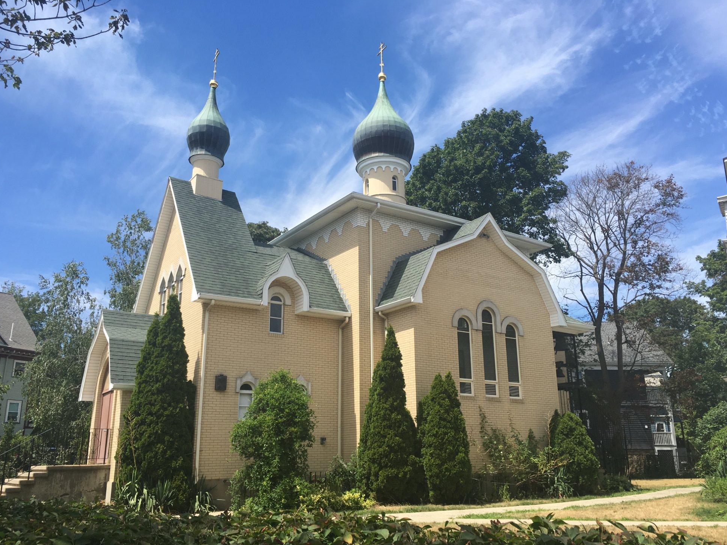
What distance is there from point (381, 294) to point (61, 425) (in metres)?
15.4

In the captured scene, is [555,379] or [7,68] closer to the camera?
[7,68]

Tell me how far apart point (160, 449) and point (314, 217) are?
319 inches

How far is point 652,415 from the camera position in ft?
99.6

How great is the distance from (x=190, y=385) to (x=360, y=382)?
4405 millimetres

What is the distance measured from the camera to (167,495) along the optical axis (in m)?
13.0

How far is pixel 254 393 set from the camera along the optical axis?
13.8 m

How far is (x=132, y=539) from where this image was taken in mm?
4243

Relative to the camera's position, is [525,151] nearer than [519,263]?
No

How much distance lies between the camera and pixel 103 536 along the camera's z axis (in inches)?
164

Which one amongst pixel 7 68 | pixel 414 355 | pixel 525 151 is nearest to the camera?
pixel 7 68

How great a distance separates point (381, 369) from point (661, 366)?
25.6 meters

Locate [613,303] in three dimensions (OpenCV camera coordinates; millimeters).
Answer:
(11419, 1421, 27564)

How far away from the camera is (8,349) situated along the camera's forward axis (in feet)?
109

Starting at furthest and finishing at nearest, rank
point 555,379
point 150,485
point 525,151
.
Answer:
point 525,151
point 555,379
point 150,485

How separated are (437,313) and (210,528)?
12.4m

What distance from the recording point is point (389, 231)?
1822 cm

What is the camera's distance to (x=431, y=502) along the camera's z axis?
14.0 metres

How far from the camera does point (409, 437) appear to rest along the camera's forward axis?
47.6 feet

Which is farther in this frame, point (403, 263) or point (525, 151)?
point (525, 151)

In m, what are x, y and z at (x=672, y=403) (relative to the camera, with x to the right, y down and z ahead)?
(14.59, 6.19, 28.49)

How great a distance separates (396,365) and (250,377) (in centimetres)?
379

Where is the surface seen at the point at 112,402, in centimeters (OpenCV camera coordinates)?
(-680, 352, 1645)
